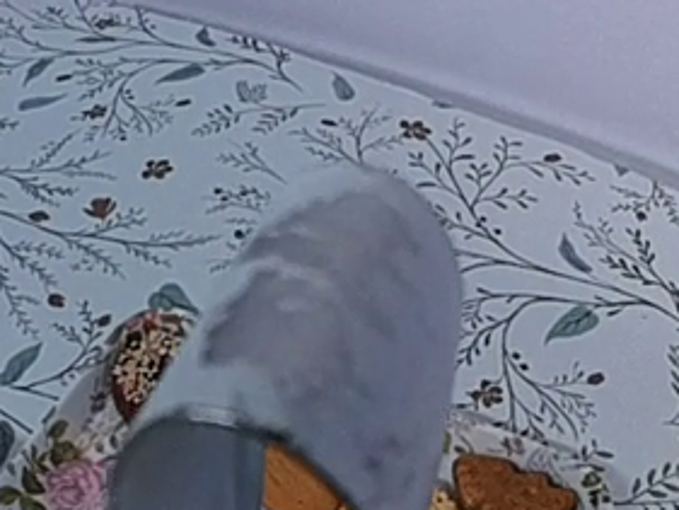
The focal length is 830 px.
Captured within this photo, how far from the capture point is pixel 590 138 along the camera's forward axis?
1.599 feet

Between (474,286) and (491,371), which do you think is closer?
(491,371)

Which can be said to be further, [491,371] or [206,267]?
[206,267]

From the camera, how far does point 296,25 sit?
541 millimetres

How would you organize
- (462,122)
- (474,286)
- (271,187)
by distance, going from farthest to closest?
1. (462,122)
2. (271,187)
3. (474,286)

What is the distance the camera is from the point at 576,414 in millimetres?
332

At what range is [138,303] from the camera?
14.40 inches

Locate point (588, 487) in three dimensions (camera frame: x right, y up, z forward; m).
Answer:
(0.095, -0.086, 0.292)

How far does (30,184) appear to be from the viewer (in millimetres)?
420

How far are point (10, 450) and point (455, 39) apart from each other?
349 mm

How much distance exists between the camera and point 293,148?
449 millimetres

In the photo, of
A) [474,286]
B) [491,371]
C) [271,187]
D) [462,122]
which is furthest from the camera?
[462,122]

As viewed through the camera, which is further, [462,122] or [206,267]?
[462,122]

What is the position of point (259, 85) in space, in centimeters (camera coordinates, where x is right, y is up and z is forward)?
(-4.8, 10.3, 49.3)

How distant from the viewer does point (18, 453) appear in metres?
0.306

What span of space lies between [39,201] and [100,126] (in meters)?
0.069

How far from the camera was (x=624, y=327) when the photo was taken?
1.205ft

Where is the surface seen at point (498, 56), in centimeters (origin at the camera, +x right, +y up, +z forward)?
(9.8, 12.1, 48.8)

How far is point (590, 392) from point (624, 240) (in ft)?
0.339

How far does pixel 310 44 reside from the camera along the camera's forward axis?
1.795 ft

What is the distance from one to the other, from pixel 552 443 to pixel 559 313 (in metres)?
0.073

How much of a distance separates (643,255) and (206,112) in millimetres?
256

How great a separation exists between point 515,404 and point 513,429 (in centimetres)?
1.3
